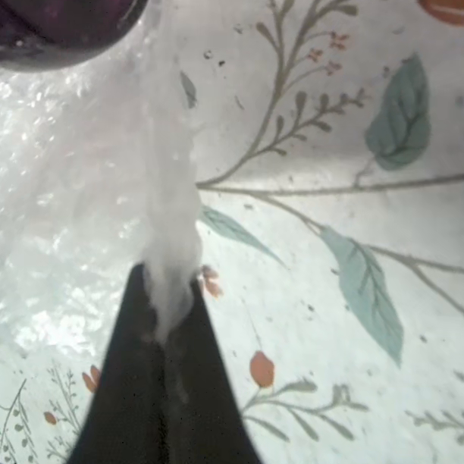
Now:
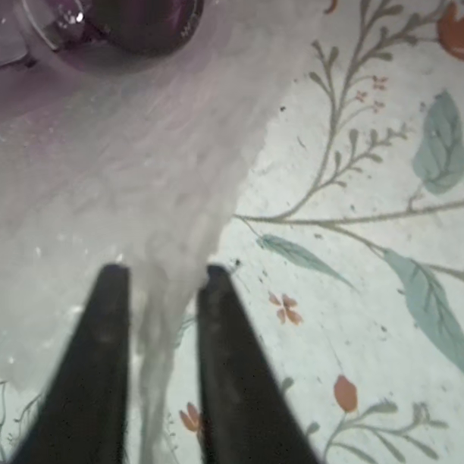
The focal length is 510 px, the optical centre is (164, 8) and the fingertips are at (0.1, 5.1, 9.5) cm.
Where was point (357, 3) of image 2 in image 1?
out of view
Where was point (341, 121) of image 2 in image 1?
[288, 82]
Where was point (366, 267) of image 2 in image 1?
[299, 243]
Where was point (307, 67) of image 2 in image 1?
[255, 16]
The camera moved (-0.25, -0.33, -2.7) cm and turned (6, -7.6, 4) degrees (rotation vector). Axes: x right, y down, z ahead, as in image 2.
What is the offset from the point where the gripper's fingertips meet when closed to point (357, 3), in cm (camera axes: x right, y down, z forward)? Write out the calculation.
Match in image 1: out of view, so can't triangulate
Depth by eye ≈ 12.7 cm
Right of the camera = (x - centre x) · depth / focal length = (357 - 164) · 12.7 / 510 = 4.8 cm
Down from the camera = (y - centre y) · depth / focal length = (3 - 8) · 12.7 / 510 = -0.1 cm
Offset = (right, down, depth) - fingertips = (4.8, -0.1, 12.7) - (0.1, 5.1, 9.5) = (4.7, -5.2, 3.2) cm
Between the fingers? no
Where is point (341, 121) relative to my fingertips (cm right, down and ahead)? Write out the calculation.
Match in image 1: (288, 82)
Lens distortion: small
With the camera's turn undone = (288, 82) rotated by (-6, 7.6, -4) degrees = (373, 130)
Parallax in x = 373 - 341 = 32 px
Pixels from centre = 373 - 164 = 209 px
Depth = (focal length · move right - pixels from centre · move ahead) / parallax = (510 · (-0.25) - 209 · (-2.7)) / 32 = (-127.5 - (-564.3)) / 32 = 436.8 / 32 = 13.7 cm
Right of the camera ≈ 4.7 cm
Down from the camera ≈ 2.8 cm
Offset = (right, down, depth) - fingertips = (4.7, 2.8, 13.7) - (0.1, 5.1, 9.5) = (4.6, -2.3, 4.2) cm
Between the fingers? no
